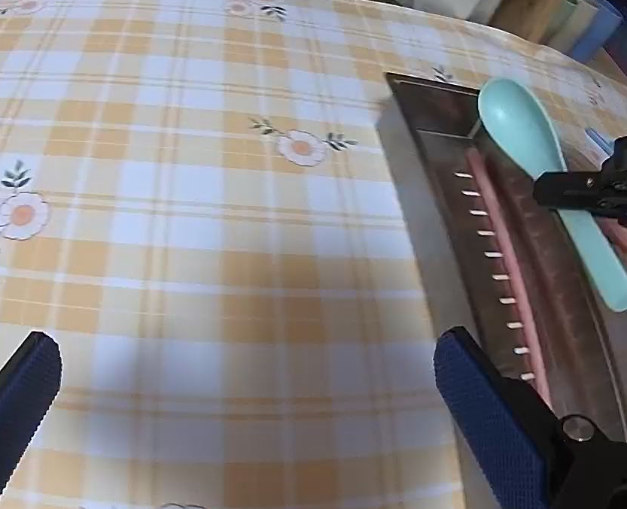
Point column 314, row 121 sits 0.298 m from the camera.
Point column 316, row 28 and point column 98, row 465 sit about 0.362 m from each other.
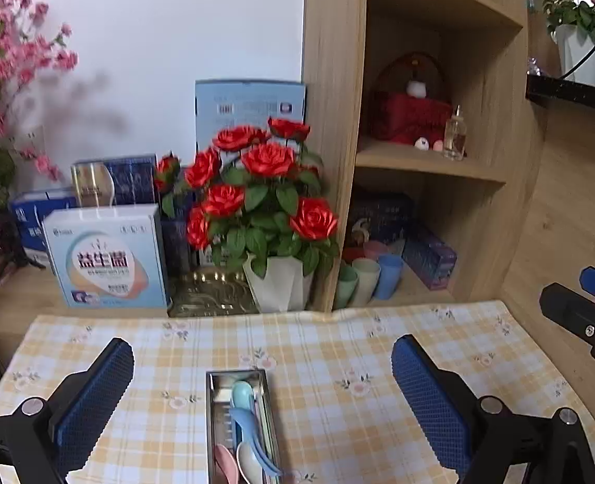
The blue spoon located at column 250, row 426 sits 0.397 m from the camera.
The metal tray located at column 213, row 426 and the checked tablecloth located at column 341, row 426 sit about 0.200 m from each other.
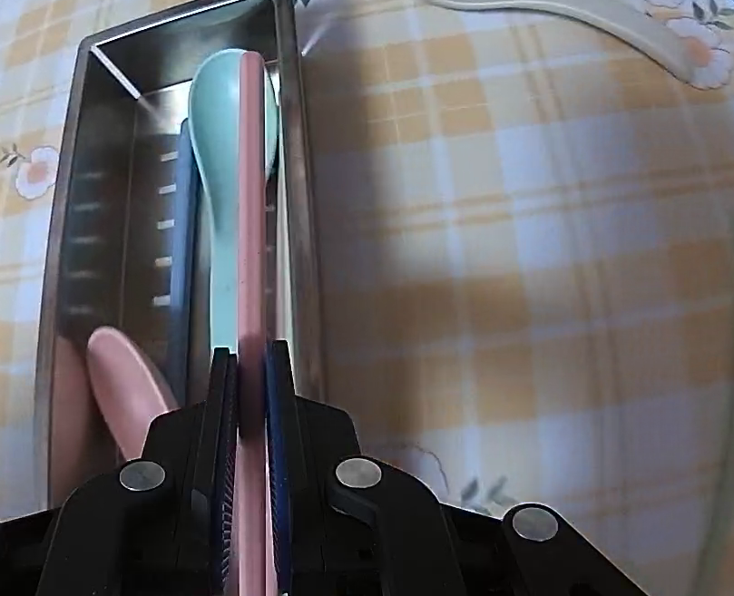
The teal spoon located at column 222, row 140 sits 0.200 m from the camera.
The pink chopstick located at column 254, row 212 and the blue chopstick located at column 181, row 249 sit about 0.074 m from each other.
